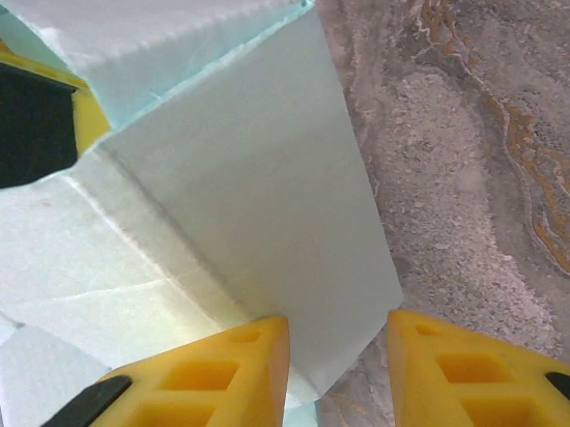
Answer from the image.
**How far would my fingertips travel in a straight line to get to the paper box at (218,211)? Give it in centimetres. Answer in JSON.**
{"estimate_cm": 4.0}

